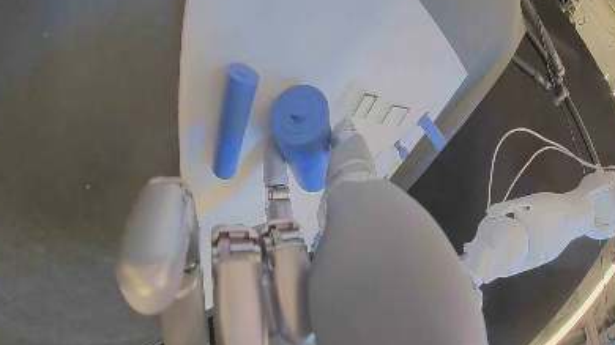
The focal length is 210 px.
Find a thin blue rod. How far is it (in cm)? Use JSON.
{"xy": [234, 118], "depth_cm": 8.5}
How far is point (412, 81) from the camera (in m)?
0.185
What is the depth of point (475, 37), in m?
0.204
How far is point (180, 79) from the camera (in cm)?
7.0
